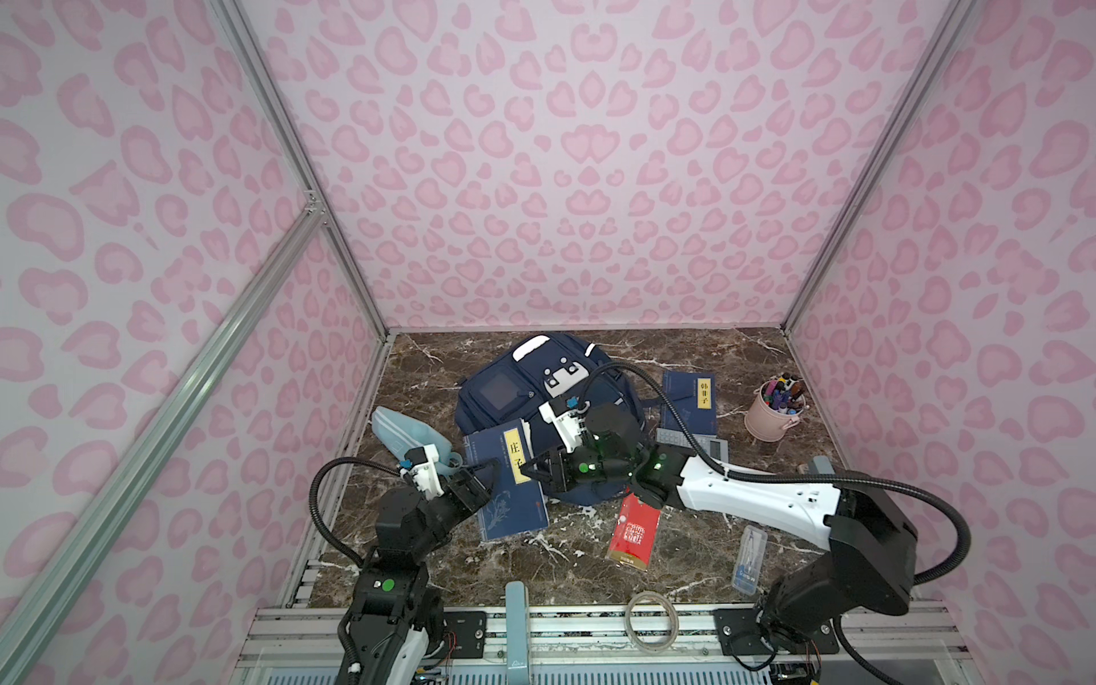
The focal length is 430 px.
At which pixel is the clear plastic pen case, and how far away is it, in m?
(748, 566), 0.807 m
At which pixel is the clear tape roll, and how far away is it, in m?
(676, 621), 0.742 m
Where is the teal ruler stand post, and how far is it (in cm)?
(518, 595), 74.0 cm
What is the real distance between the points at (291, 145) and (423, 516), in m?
0.764
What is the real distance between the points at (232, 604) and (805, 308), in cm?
143.2
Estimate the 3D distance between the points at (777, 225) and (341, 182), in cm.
100.9
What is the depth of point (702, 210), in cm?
99.8
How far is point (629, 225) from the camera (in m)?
1.029
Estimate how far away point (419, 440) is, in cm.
95.2
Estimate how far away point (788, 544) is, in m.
0.850
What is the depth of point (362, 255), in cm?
107.5
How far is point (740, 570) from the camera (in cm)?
80.2
